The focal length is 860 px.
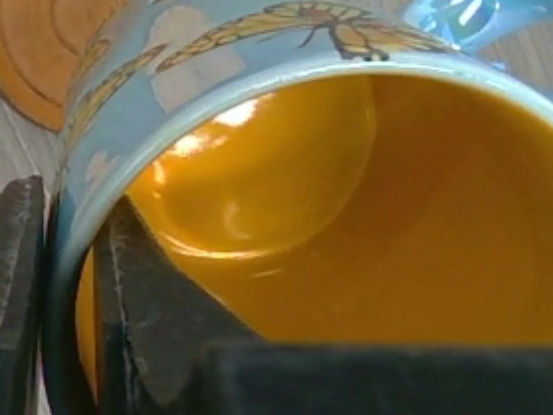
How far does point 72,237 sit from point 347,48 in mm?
44

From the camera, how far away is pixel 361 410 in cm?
3.5

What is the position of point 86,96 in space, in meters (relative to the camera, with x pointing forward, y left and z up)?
(0.147, 0.033, 0.019)

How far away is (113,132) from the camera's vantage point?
0.400 ft

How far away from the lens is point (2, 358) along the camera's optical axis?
0.242ft

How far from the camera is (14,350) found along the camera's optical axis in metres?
0.07

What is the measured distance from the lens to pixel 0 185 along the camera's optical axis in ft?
1.17

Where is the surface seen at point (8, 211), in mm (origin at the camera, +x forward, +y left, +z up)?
(119, 38, -1)

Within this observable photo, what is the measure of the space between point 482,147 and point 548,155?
0.075 feet

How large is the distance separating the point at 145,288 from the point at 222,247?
3.85 inches

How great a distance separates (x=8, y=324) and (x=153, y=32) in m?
0.08

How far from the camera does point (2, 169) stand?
1.167 feet

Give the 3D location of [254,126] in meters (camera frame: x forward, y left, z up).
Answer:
(0.188, 0.005, 0.018)

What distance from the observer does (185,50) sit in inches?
5.24

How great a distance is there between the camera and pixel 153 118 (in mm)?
117

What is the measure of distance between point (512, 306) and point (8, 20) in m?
0.25

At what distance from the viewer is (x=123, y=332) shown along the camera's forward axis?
0.08 m
